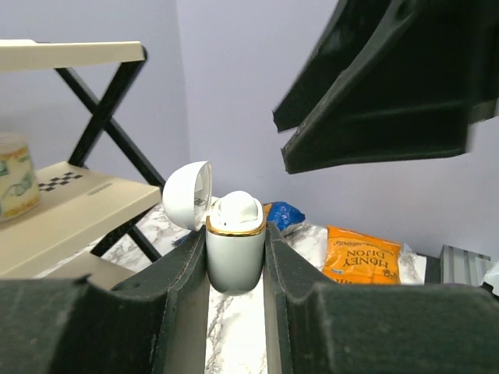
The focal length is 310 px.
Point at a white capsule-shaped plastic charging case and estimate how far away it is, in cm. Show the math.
Location: (235, 220)
Endpoints: (185, 165), (259, 279)
Size in pixels = √((259 - 185)² + (279 - 165)²) = 136 px
True size ≈ 5.2 cm
Depth = focal length · true size / size in pixels = 310 · 5.2 / 136 = 11.9 cm
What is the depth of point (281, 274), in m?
0.084
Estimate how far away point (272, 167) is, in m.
0.857
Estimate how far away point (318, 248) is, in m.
0.712
